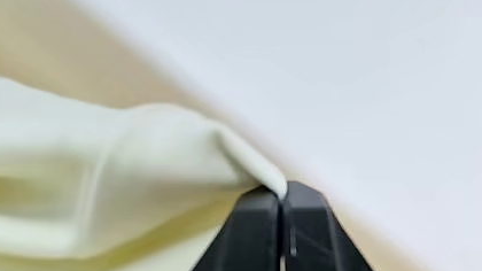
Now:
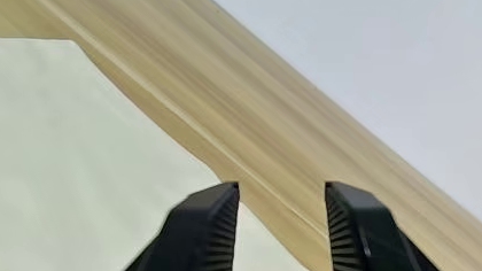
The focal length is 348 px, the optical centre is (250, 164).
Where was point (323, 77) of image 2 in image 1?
hidden
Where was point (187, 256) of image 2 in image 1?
on the gripper
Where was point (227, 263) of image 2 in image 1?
on the gripper
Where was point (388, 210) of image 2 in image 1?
on the gripper
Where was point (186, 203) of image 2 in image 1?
on the gripper
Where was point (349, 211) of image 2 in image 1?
on the gripper
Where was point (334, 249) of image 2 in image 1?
on the gripper
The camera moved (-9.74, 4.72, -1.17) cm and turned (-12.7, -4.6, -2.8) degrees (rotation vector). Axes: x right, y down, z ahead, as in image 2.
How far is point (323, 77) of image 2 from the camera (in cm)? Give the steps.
In image 1: hidden, so can't triangulate
Depth ≈ 55.6 cm
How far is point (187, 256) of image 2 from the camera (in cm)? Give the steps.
In image 1: it moves with the camera, so can't triangulate
Depth ≈ 6.3 cm
